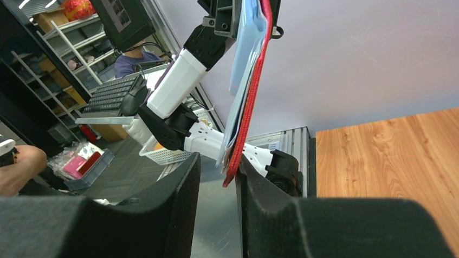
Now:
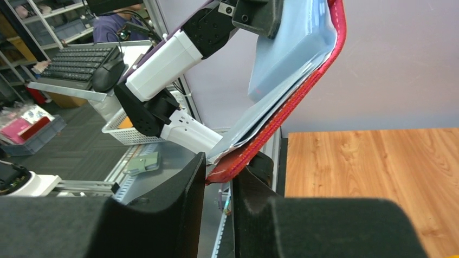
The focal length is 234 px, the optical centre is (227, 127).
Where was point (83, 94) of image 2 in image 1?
[115, 120]
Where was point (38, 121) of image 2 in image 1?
[91, 156]
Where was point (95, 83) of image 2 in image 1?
[123, 109]
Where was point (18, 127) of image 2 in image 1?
[76, 164]
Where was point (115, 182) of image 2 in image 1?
hidden
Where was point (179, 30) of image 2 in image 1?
[182, 48]
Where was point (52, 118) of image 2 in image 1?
[102, 152]
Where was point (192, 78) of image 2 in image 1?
[212, 94]
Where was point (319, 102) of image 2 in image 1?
[342, 95]
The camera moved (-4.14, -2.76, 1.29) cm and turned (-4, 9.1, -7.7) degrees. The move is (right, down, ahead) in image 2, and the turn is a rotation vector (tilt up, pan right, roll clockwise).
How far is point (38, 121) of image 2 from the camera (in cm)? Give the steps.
Match in image 1: (91, 156)
Lens distortion: small
With the camera's turn undone = (91, 156) rotated by (4, -9.1, 7.7) degrees = (34, 119)
Shift in x = 34 − 38 = -4 px, too small to triangulate
Depth ≈ 296.0 cm
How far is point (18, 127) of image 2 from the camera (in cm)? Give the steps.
Match in image 1: (76, 164)
Lens distortion: small
With the camera's turn undone = (76, 164) rotated by (4, -9.1, 7.7) degrees = (15, 125)
Shift in x = 15 − 18 = -3 px, too small to triangulate
Depth ≈ 277.5 cm
